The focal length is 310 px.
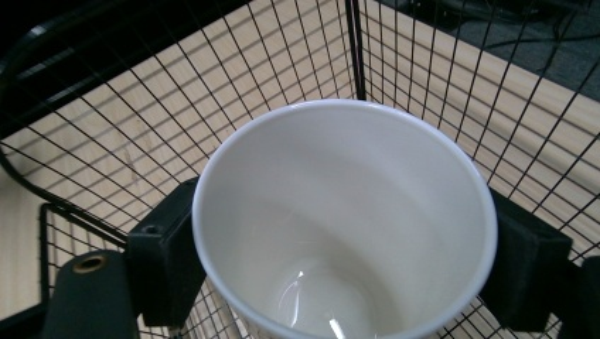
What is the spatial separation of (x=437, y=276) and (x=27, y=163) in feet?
1.468

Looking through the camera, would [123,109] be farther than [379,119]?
Yes

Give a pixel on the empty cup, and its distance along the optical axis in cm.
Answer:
(347, 226), 11.1 cm

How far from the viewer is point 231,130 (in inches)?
12.05

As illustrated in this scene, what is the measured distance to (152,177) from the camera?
0.295m

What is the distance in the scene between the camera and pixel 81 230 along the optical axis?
278 mm

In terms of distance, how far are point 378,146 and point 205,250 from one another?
5.4 centimetres

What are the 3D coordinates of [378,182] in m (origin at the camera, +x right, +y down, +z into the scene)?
(0.024, 0.004, 0.094)

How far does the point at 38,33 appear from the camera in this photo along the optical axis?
0.362 ft

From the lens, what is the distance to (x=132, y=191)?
0.291m

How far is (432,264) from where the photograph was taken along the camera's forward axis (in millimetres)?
84

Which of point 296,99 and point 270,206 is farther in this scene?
point 296,99

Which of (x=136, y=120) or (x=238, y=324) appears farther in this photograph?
(x=136, y=120)

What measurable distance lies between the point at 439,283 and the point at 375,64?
0.269 metres

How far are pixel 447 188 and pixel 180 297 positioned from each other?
6.9cm

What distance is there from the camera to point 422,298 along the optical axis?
0.085 metres

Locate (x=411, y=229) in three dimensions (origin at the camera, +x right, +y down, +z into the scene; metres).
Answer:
(0.034, 0.018, 0.091)

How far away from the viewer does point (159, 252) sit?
0.064m
